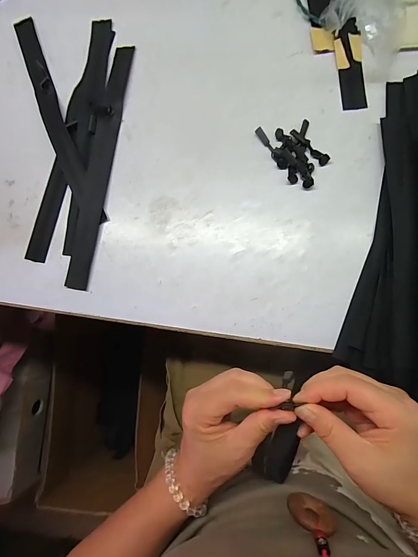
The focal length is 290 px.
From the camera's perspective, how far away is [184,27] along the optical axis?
42.7cm

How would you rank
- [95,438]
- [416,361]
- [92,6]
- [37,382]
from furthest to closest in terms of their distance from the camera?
[95,438] → [37,382] → [92,6] → [416,361]

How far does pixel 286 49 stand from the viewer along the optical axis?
1.317 ft

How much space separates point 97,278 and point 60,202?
12.1cm

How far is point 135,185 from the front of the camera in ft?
1.313

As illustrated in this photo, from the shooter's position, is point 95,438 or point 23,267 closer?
point 23,267

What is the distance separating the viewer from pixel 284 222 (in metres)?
0.367

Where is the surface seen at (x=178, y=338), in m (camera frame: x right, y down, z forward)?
(-0.051, 0.103, 0.499)

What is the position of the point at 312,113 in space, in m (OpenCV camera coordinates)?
(0.135, -0.216, 0.382)

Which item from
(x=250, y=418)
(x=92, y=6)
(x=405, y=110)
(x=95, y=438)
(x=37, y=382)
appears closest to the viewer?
(x=250, y=418)

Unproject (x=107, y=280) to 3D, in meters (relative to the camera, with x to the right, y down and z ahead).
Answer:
(-0.133, 0.002, 0.387)

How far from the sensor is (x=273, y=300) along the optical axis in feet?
1.161

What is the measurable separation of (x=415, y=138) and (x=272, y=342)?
0.294 m

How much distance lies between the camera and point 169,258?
0.380 m

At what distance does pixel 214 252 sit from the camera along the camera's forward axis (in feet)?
1.230

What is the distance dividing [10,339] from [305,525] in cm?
65.2

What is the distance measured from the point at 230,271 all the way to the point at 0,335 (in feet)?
1.763

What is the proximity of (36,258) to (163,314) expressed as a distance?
0.631 feet

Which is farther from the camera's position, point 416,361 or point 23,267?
point 23,267

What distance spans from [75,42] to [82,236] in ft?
0.967

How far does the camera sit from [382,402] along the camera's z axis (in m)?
0.210

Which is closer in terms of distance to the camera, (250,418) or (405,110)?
(250,418)

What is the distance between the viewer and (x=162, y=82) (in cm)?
42.4
